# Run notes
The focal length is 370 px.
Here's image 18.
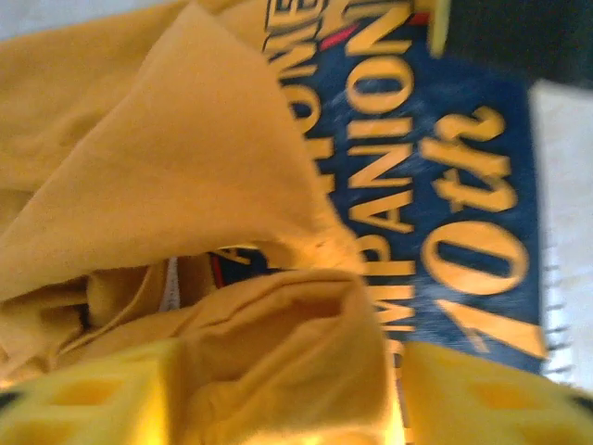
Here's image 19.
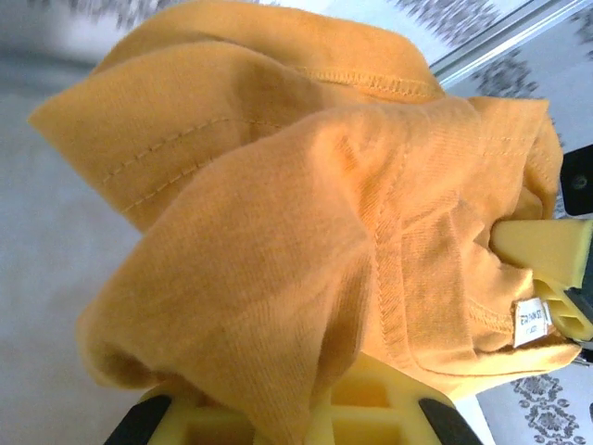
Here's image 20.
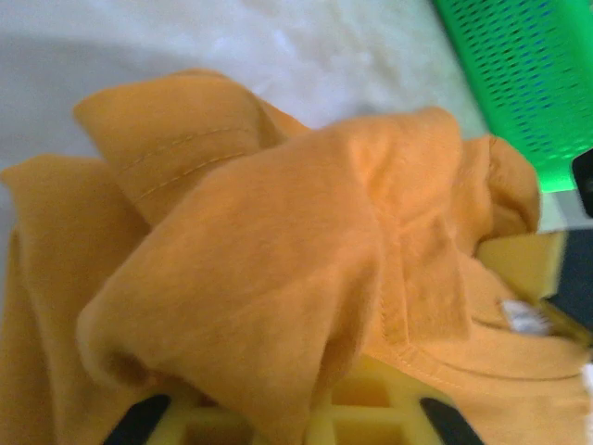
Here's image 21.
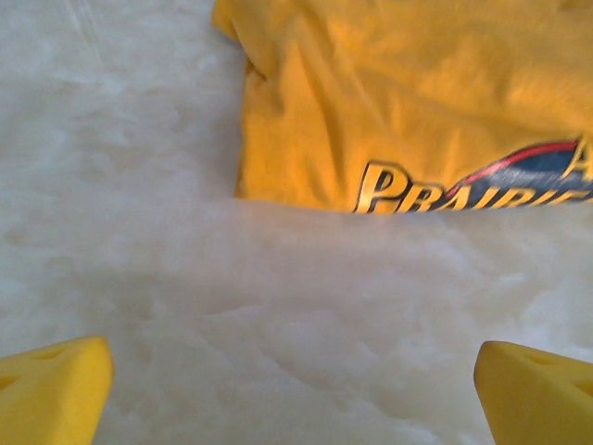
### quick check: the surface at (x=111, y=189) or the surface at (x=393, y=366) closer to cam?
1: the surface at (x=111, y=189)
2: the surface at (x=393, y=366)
2

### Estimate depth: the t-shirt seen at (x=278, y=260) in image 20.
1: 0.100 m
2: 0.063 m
2

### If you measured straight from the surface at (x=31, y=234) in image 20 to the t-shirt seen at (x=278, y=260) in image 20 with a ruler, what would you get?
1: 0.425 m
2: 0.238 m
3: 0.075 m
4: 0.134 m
3

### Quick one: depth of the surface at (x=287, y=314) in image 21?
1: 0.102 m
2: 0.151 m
2

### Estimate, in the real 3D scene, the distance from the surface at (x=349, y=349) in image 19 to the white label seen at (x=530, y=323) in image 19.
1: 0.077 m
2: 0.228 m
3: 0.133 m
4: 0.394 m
3

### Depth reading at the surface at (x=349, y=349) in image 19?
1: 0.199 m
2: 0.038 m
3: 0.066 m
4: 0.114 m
3

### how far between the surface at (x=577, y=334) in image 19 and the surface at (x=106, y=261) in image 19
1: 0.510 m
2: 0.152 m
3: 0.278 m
3

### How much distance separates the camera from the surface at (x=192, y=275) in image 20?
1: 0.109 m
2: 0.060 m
2

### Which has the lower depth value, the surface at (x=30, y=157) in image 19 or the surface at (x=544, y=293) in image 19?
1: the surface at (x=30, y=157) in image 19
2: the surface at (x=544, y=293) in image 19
2

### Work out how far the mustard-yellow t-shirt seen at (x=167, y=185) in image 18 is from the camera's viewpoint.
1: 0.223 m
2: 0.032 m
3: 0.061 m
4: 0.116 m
4

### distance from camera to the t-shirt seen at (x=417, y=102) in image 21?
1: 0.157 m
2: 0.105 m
1

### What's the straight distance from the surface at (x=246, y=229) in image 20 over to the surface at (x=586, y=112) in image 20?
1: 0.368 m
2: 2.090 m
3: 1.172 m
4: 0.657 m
1

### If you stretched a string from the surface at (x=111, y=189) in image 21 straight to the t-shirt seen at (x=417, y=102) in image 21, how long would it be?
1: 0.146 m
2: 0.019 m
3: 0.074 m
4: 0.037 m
1

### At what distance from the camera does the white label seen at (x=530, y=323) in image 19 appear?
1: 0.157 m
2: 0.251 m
1

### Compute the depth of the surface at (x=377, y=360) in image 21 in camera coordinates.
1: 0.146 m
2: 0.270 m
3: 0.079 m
1

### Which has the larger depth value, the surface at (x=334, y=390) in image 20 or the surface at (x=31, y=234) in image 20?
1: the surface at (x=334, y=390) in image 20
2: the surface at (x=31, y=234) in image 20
2

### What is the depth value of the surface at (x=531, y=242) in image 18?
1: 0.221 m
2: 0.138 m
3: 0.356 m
2

